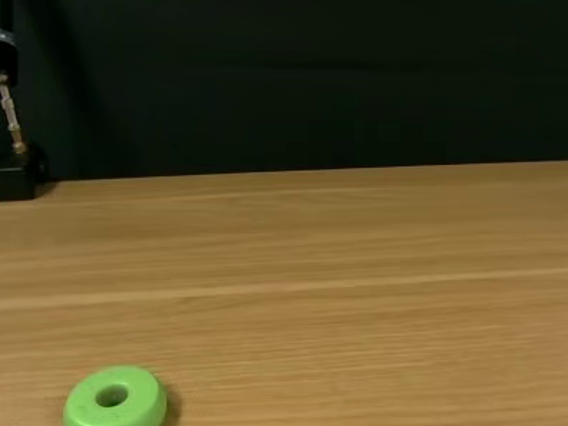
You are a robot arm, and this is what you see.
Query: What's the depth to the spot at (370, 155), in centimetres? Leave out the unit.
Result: 71.6
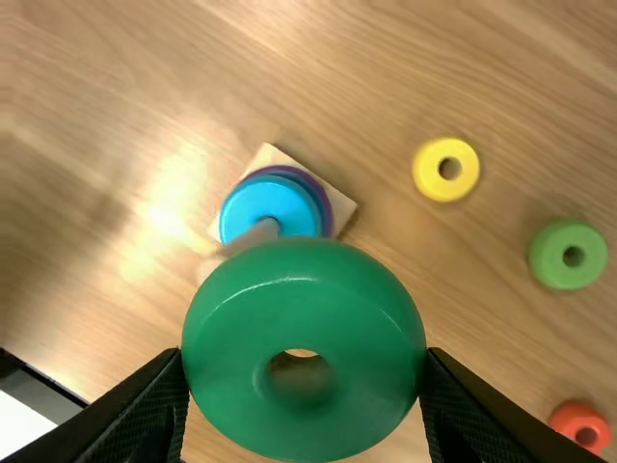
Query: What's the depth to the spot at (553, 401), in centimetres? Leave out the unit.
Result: 31.2
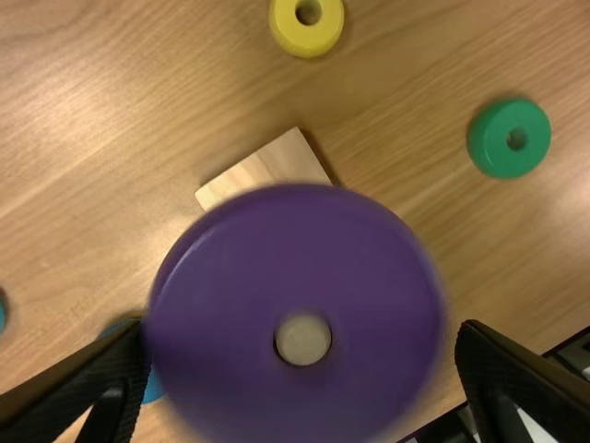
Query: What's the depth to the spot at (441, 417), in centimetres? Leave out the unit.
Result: 32.5
